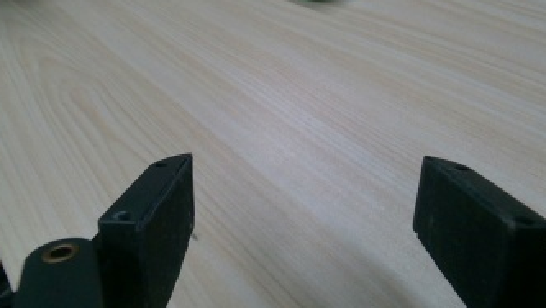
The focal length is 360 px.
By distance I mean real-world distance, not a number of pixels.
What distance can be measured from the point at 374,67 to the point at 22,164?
19.1 centimetres

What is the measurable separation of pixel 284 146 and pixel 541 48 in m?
0.131

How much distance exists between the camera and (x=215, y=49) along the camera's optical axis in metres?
0.213

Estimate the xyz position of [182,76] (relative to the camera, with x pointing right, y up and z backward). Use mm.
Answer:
(-52, 45, -205)

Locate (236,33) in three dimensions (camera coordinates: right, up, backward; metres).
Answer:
(-0.022, 0.074, -0.219)

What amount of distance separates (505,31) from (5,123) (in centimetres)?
28.2

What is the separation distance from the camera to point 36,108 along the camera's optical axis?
0.212 m

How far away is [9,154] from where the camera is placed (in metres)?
0.193

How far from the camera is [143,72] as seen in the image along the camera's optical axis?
0.701ft

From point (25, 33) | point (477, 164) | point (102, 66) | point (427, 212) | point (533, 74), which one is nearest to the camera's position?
point (427, 212)

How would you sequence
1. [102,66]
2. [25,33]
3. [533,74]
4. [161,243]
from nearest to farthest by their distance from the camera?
[161,243], [533,74], [102,66], [25,33]

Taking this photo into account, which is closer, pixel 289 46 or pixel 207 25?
pixel 289 46

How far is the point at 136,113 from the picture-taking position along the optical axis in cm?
19.4

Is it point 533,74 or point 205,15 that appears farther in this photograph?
point 205,15

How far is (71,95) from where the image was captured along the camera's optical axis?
0.214 metres

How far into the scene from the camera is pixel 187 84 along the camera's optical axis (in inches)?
7.89

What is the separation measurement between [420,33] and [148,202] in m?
0.174

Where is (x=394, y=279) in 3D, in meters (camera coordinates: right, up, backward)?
(0.041, -0.043, -0.122)

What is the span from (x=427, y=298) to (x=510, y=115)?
88 millimetres

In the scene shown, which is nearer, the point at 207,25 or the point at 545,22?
the point at 545,22

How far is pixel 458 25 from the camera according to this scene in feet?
0.617

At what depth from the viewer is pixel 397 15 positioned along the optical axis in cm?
20.1

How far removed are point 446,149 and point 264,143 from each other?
7.8 centimetres
